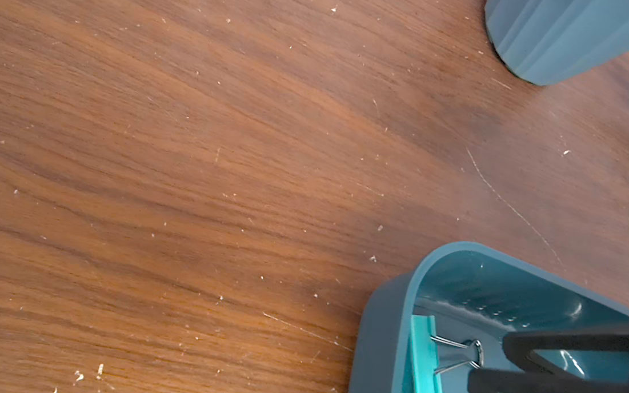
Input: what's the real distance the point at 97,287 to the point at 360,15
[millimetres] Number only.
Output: 290
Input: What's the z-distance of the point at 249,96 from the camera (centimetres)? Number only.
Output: 28.2
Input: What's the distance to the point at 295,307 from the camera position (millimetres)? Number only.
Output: 248
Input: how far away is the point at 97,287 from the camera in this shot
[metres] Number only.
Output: 0.199
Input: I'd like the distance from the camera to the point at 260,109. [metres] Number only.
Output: 0.282
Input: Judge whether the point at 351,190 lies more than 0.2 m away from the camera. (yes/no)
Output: yes
